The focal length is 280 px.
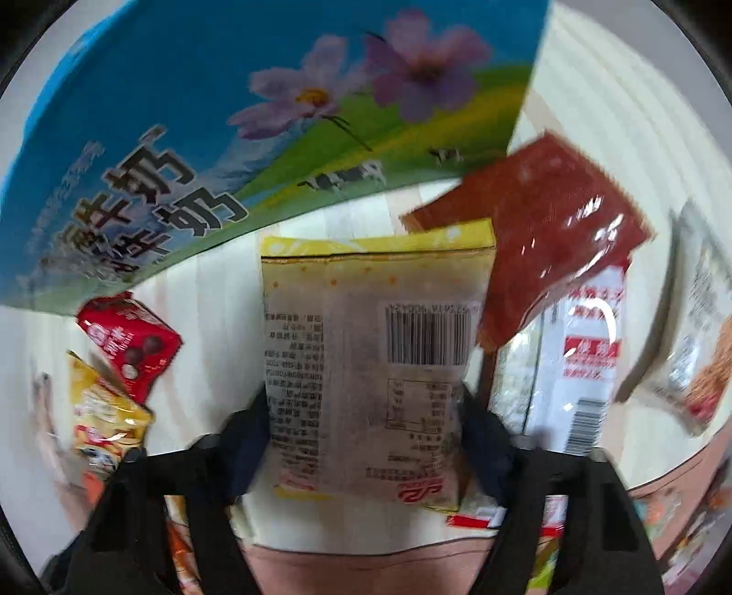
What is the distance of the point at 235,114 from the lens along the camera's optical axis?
1.96 inches

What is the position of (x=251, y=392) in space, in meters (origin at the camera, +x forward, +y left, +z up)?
(0.104, 0.044, -0.032)

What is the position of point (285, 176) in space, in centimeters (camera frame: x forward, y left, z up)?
(8.2, 2.4, 4.4)

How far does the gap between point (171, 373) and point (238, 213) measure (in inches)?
3.21

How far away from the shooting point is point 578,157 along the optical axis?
74 mm

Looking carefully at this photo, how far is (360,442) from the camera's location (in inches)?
3.44

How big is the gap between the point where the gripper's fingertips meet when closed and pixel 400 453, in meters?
0.046

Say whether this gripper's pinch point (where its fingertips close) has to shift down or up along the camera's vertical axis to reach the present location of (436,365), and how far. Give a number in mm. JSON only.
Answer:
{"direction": "up", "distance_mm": 20}

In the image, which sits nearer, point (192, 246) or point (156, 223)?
point (156, 223)

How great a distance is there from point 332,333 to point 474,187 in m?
0.073

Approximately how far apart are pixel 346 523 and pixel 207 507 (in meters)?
0.072

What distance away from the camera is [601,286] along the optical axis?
74mm

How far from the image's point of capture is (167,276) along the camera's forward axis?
0.118 metres

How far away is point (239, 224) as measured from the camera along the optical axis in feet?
0.340

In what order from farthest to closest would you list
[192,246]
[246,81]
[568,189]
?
[192,246]
[568,189]
[246,81]

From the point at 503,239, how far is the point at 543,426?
0.225ft

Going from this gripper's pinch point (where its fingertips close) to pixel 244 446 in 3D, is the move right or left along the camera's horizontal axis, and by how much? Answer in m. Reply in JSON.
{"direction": "left", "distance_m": 0.035}

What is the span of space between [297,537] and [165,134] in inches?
6.28

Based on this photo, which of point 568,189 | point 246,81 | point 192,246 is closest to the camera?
point 246,81

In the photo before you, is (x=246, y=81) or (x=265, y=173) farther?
(x=265, y=173)

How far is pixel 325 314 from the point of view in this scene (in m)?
0.088

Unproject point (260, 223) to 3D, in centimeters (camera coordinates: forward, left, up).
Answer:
(10.7, 4.1, 3.7)

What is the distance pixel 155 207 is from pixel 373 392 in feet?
0.316

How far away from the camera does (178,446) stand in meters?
0.110

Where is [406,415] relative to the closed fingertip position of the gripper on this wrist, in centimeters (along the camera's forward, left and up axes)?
(-4.4, -1.4, 0.3)

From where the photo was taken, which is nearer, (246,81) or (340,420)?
(246,81)

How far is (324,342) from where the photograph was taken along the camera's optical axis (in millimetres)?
88
